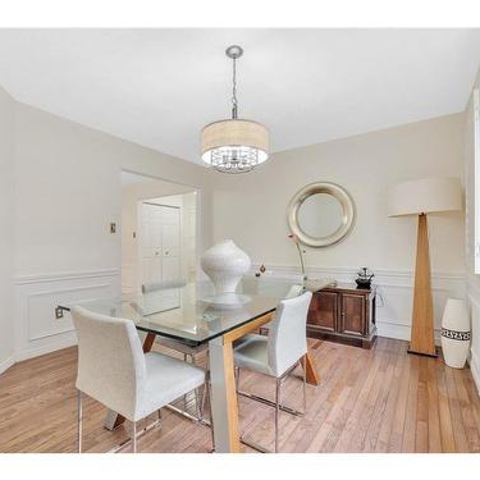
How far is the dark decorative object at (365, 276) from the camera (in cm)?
296.5
